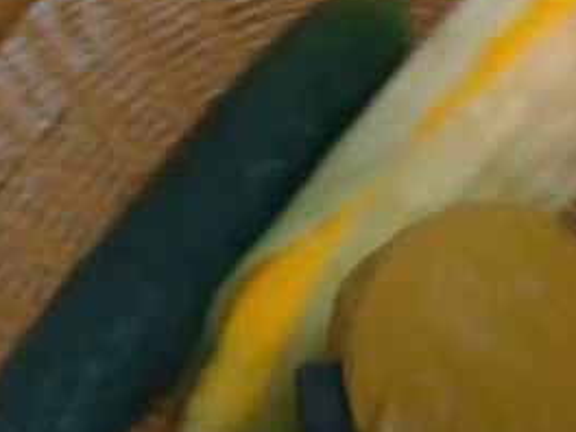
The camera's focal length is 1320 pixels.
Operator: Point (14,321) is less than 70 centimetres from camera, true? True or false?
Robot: True
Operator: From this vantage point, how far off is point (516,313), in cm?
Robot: Approx. 17.9 centimetres
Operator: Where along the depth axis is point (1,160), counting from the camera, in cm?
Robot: Approx. 36.3 centimetres
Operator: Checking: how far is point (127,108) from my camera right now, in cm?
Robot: Approx. 37.3 centimetres
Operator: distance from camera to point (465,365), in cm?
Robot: Approx. 17.2 centimetres
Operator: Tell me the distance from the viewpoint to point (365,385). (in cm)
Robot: Approx. 17.2 centimetres
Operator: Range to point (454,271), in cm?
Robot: Approx. 18.4 centimetres
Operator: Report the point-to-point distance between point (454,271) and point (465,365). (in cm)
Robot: Approx. 1.7 centimetres
